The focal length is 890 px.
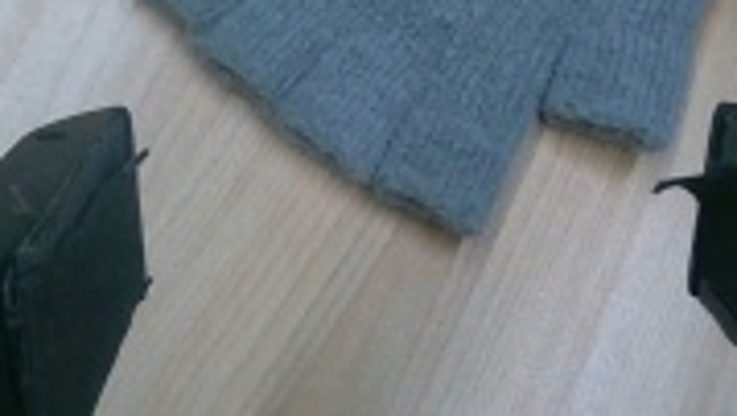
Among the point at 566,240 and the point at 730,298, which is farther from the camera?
the point at 566,240

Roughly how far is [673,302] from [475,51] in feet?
0.23

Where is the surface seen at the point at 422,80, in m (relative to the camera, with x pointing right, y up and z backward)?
(0.012, 0.028, -0.196)

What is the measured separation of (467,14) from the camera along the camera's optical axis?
0.21m

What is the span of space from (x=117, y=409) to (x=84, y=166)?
8.4 centimetres

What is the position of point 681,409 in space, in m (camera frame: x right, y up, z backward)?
(0.063, -0.040, -0.180)

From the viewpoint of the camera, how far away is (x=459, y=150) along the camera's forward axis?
19.0 centimetres

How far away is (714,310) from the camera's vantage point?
0.10m

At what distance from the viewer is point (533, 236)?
188 mm

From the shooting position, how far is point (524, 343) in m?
0.18

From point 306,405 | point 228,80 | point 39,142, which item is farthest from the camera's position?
point 228,80

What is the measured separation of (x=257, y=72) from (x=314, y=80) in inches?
0.49

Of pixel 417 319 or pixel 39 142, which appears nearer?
pixel 39 142

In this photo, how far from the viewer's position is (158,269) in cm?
17.2

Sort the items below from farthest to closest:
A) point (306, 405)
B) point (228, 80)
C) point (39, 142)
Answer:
point (228, 80) → point (306, 405) → point (39, 142)

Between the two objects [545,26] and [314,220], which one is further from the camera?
[545,26]

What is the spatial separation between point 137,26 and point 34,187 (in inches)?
4.44

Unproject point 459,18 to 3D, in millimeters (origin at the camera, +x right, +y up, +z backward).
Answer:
(21, 44, -205)

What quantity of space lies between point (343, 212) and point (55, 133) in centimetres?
8.9

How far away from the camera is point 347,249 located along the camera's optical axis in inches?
7.07

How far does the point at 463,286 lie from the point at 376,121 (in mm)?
39

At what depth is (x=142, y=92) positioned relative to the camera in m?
0.18

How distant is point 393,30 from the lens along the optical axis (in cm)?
20.2
